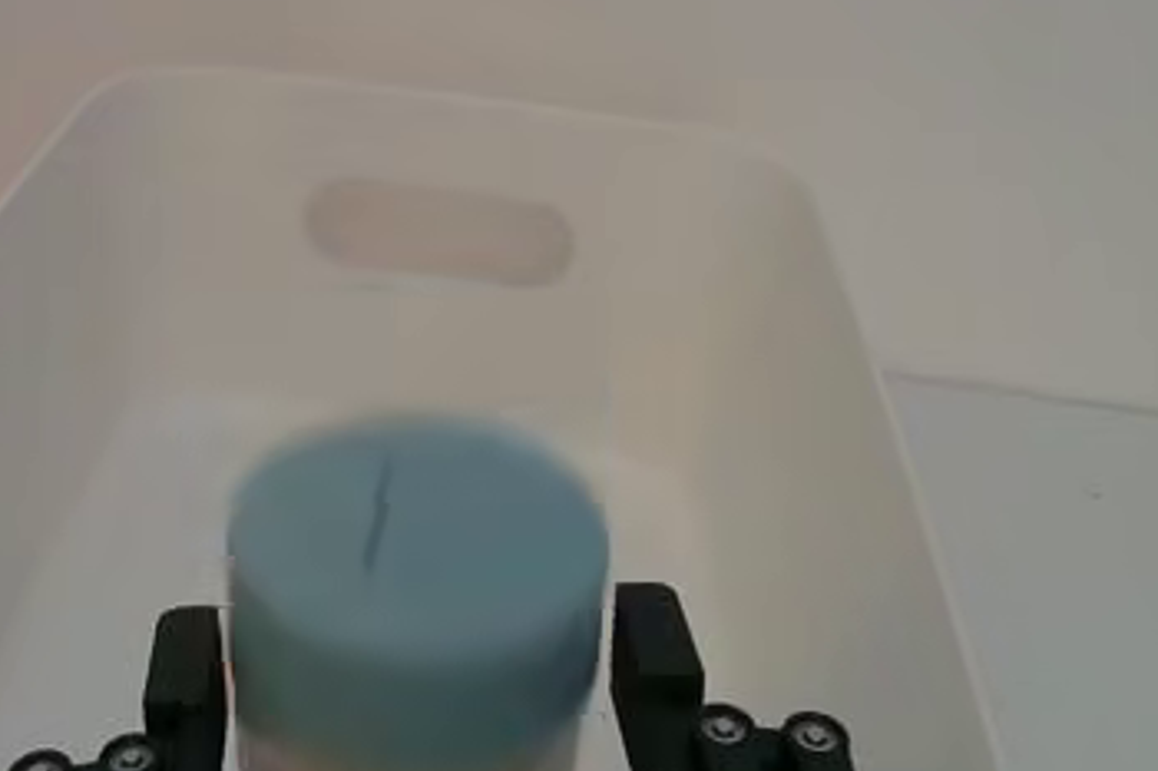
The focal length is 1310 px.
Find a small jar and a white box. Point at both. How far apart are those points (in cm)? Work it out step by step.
Small jar: at (418, 560), depth ≈ 14.2 cm
White box: at (243, 256), depth ≈ 38.7 cm
Offset across the image ≈ 5.5 cm
Depth offset = 38.7 − 14.2 = 24.5 cm
Total distance = √(offset across the image² + depth offset²) = √(5.5² + 24.5²) = 25.1 cm
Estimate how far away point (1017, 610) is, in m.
0.366
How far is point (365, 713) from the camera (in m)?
0.138
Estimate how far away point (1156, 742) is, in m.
0.329
